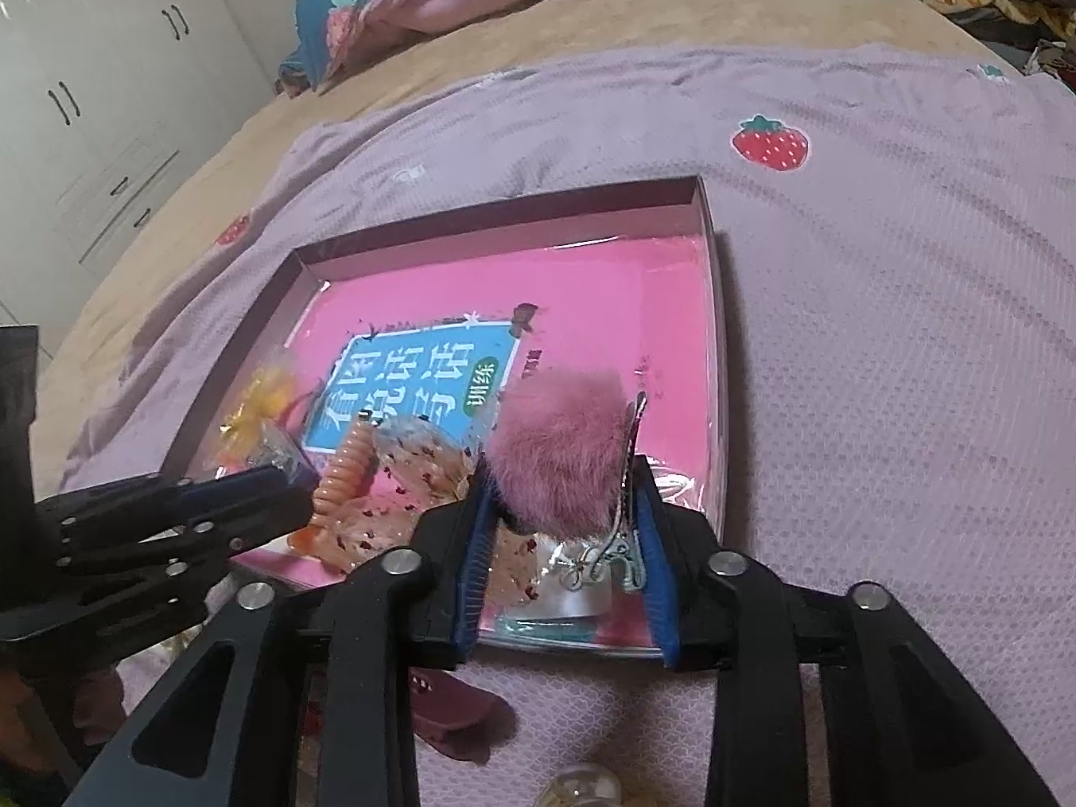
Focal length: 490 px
(1) Across, is the fluffy pink pom-pom clip bigger than 3 inches? (Y/N)
Solution: N
(2) Where along the depth axis is the strawberry-print blanket seen at x=964, y=312, counting from the camera (inches)? A rough figure will do. Just the number.
Solution: 7
(3) Tell me the distance between the strawberry-print blanket seen at x=964, y=312 and the fluffy pink pom-pom clip seen at x=557, y=442. Report lengths in inches. A rough figure will do. Just the number.
Solution: 8
